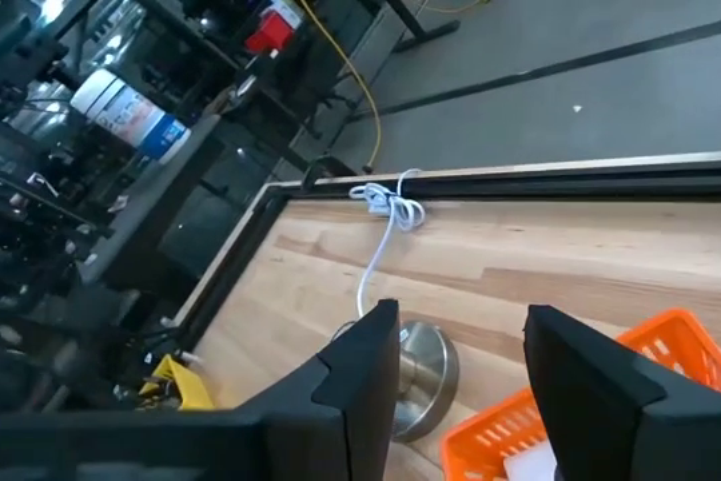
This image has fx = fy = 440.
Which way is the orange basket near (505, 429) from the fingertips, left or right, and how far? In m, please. Right 0.035 m
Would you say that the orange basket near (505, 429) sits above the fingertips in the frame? No
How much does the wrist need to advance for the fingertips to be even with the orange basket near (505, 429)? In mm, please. Roughly 101 mm
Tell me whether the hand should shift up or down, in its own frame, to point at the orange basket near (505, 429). Down
